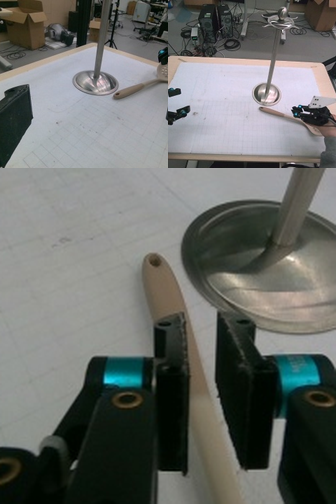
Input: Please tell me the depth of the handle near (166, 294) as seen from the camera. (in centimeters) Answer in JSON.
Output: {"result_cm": 22.7}
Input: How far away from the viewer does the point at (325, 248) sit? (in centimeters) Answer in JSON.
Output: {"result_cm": 27.8}
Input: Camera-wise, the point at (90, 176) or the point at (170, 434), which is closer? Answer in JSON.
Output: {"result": "point at (170, 434)"}
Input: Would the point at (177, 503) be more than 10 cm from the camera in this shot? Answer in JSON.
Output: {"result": true}
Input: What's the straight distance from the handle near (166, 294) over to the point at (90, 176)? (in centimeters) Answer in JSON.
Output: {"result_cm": 17.5}
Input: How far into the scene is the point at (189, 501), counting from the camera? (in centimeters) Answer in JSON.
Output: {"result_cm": 17.2}
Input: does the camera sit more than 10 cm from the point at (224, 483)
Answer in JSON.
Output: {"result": true}
